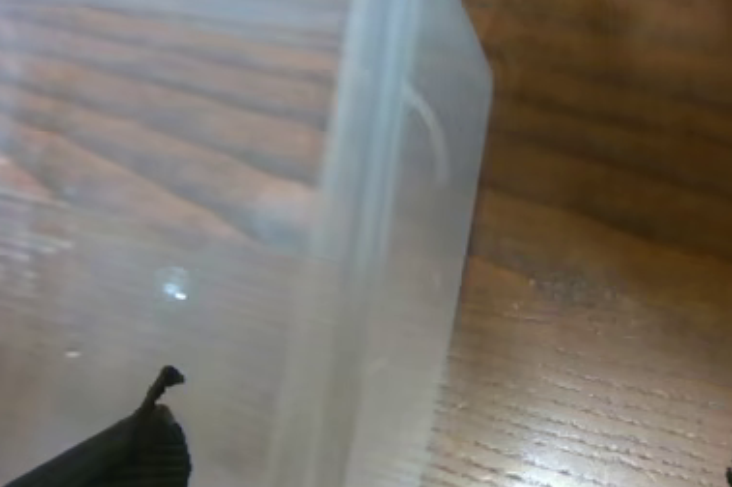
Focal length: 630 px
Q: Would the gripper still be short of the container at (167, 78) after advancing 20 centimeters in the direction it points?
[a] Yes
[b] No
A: [b] No
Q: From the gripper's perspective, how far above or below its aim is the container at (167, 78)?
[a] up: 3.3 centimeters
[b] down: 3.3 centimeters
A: [a] up: 3.3 centimeters
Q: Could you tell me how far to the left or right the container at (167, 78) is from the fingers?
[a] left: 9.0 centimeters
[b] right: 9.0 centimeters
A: [a] left: 9.0 centimeters
